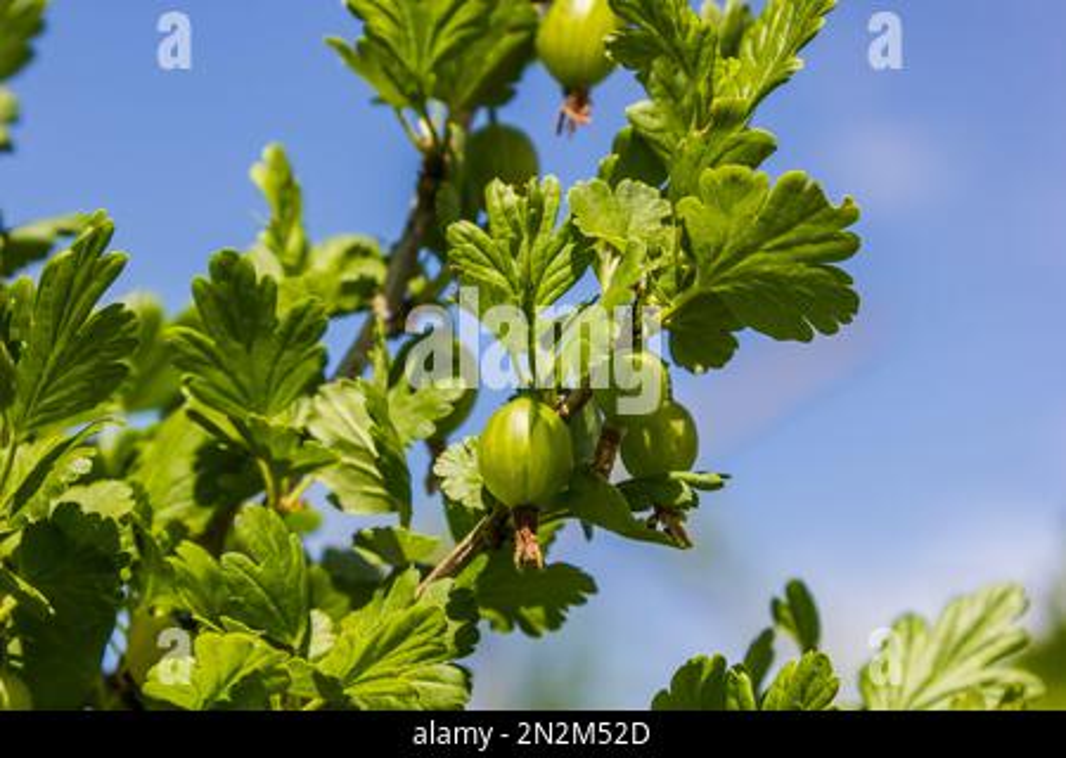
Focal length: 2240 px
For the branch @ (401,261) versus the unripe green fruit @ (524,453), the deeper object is the branch.
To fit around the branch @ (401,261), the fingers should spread 0.005 m.
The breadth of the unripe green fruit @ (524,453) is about 0.015 m.
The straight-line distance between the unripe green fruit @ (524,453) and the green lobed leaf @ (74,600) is 0.075 m.
